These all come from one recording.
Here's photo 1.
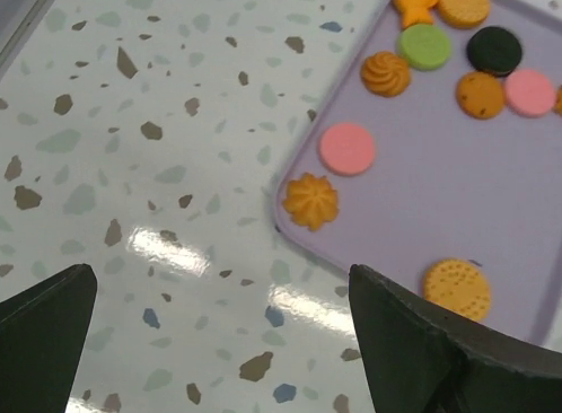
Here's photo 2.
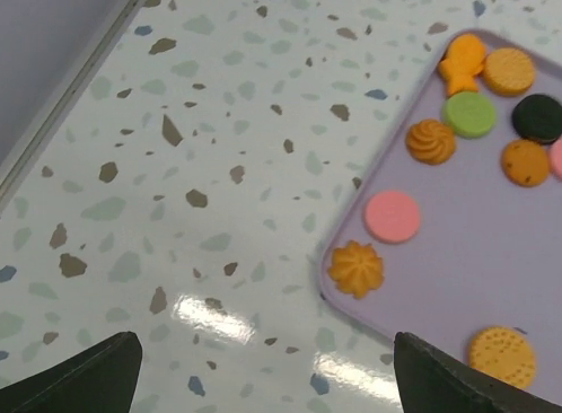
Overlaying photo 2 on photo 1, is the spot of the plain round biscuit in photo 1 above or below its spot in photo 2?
Above.
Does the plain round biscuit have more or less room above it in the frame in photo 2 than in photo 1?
More.
